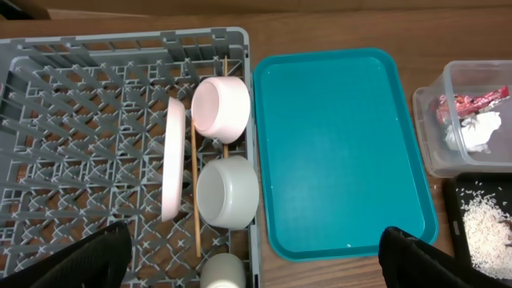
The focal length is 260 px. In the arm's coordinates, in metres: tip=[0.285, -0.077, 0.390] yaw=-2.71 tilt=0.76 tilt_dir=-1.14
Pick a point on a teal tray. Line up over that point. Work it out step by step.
Teal tray: at (346, 185)
Where the gripper would land: (254, 229)
Error right in the picture ~ 0.173 m
Error up in the picture ~ 0.080 m
Picture right, in the arm's axes = (cos(yaw), sin(yaw)) = (cos(-2.71), sin(-2.71)) = (-0.908, -0.418)
Picture up, in the arm's axes = (-sin(yaw), cos(yaw)) = (0.418, -0.908)
Move = error right * picture right + error up * picture up = 0.173 * (-0.908, -0.418) + 0.080 * (0.418, -0.908) = (-0.124, -0.145) m
Target = tip + move = (0.285, -0.077) + (-0.124, -0.145) = (0.161, -0.222) m
Length of the move = sqrt((-0.124)**2 + (-0.145)**2) = 0.191 m
Lined up before moving (within 0.02 m)? 0.191 >= 0.02, so no
